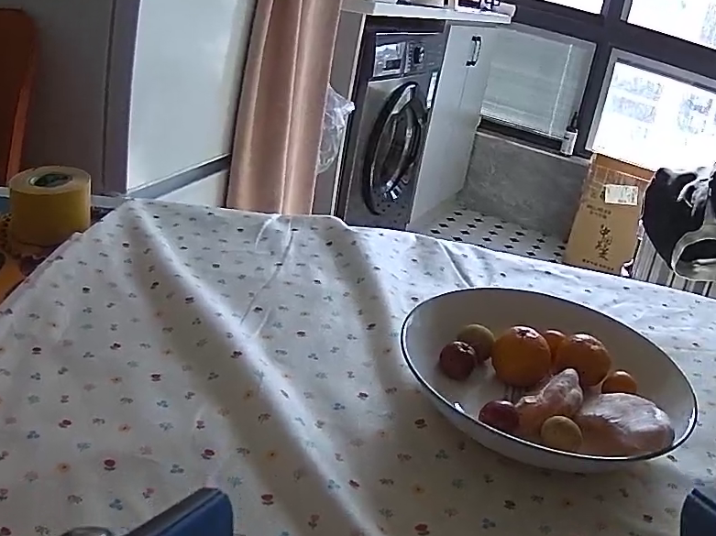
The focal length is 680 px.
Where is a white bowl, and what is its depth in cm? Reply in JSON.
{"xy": [433, 322], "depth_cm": 49.1}
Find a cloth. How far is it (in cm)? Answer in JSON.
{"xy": [189, 346], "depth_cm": 44.0}
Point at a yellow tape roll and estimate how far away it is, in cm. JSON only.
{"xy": [46, 202], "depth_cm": 51.6}
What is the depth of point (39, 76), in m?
0.97
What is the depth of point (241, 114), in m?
1.28
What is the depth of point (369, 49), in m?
1.73
